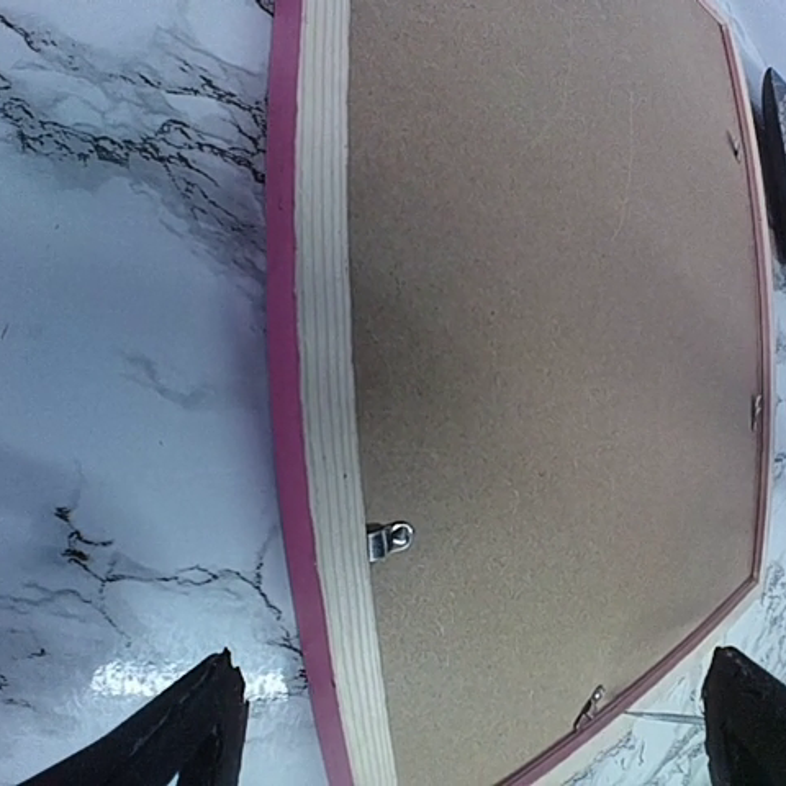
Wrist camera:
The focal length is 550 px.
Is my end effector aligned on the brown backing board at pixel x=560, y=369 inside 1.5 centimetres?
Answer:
no
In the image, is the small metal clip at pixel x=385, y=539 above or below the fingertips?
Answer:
above
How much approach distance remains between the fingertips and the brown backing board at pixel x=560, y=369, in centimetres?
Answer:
11.7 centimetres
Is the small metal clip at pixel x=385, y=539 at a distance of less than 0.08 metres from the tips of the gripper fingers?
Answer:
yes
